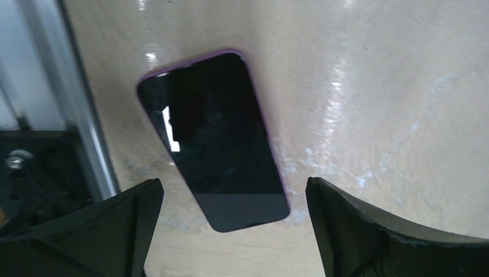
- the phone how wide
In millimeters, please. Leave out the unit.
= 70
